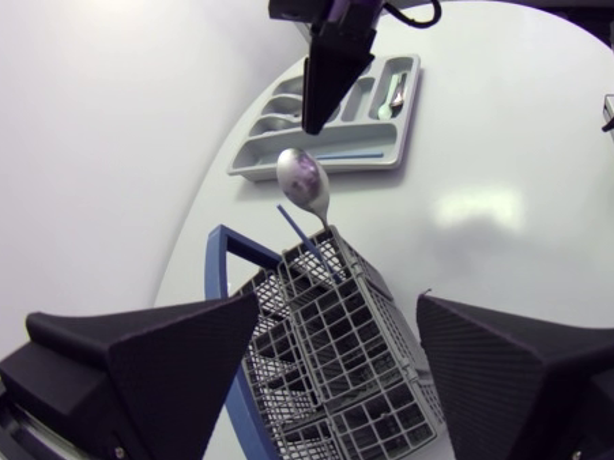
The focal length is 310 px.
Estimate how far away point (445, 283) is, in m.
0.34
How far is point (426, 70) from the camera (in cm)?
54.5
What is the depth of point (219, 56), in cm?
79.2
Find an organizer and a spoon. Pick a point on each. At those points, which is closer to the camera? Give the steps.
Organizer: pixel (356, 135), depth ≈ 51.0 cm
Spoon: pixel (301, 176), depth ≈ 27.2 cm
Compare the depths: 27.2 < 51.0
Closer: spoon
